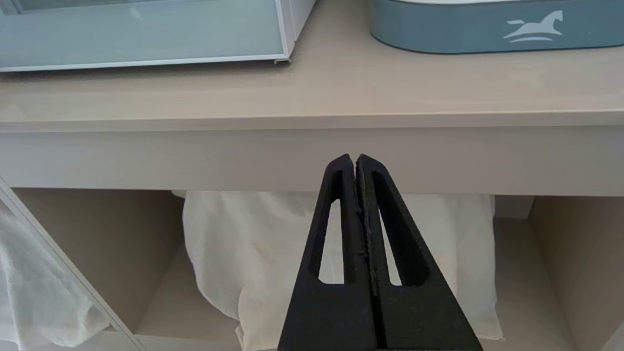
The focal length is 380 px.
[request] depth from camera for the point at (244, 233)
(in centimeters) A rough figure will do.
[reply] approx. 63 centimeters
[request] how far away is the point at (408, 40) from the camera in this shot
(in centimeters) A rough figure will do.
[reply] approx. 43 centimeters
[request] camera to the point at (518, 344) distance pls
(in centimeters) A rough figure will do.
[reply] approx. 64 centimeters
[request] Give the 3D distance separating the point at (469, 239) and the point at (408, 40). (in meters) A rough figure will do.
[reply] approx. 0.32 meters
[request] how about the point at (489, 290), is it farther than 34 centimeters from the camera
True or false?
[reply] true
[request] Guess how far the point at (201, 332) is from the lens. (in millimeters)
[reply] approx. 731 millimeters
